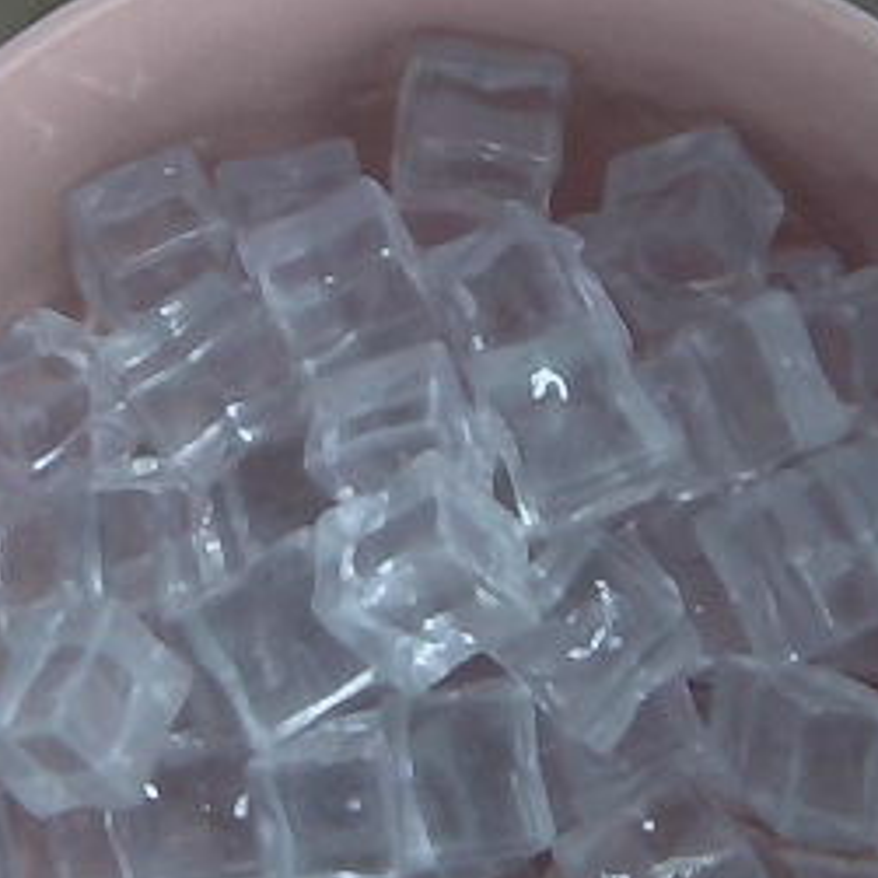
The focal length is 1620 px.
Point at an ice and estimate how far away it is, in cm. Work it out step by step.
Position in the image: (418, 564)
Edge pixels: (327, 628), (513, 518)
Apparent span = √((513 − 327)² + (628 − 518)²) = 216 px
Real span ≈ 3.1 cm
Depth = focal length × real span / apparent span = 1620 × 3.1 / 216 = 23.2 cm
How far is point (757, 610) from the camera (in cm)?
23.4
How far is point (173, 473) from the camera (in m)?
0.248
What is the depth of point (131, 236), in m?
0.255
